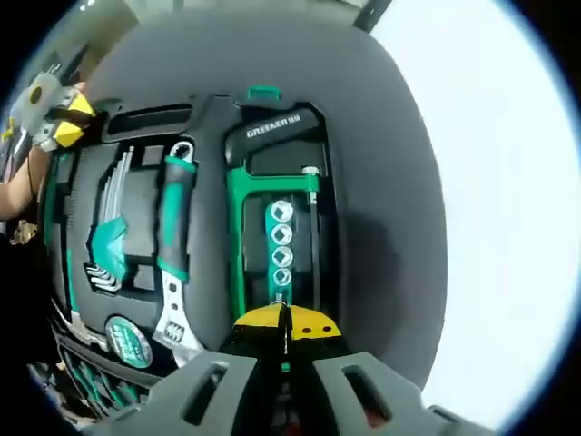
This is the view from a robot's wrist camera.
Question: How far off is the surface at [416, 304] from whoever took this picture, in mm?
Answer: 194 mm

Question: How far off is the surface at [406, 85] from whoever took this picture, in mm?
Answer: 289 mm

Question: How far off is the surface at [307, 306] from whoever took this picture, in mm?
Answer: 140 mm

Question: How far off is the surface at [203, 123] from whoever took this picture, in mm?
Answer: 143 mm

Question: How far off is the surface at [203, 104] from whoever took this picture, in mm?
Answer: 146 mm

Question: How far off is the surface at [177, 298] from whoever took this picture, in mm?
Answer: 117 mm

